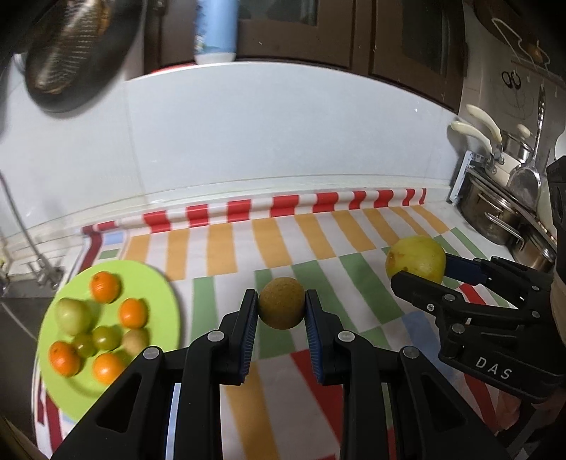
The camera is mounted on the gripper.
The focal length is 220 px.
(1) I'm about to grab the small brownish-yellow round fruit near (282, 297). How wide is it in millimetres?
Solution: 23 mm
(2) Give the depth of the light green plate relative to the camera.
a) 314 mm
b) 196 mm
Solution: b) 196 mm
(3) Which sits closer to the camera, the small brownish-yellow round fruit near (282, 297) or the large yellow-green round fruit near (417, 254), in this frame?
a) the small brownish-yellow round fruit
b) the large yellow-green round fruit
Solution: a) the small brownish-yellow round fruit
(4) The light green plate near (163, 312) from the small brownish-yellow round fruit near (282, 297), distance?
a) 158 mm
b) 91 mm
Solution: a) 158 mm
